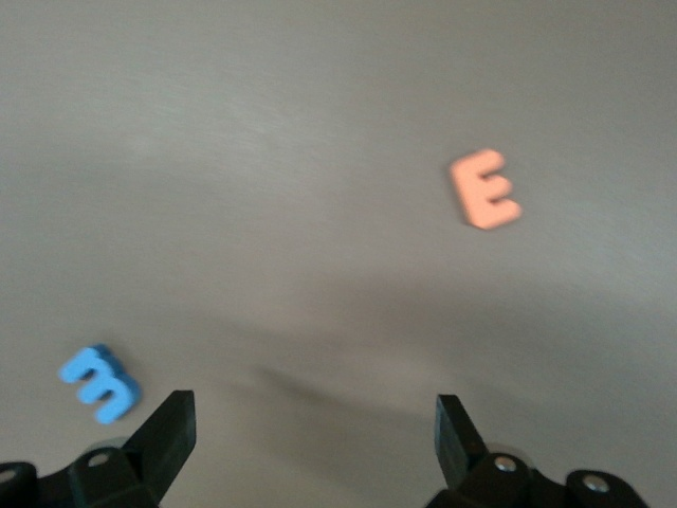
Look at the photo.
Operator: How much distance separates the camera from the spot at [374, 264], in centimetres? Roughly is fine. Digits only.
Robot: 20
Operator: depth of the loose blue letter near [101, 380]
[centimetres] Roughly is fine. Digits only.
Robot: 21
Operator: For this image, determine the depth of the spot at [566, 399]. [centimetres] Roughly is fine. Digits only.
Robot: 20
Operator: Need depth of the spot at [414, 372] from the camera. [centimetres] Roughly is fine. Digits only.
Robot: 20
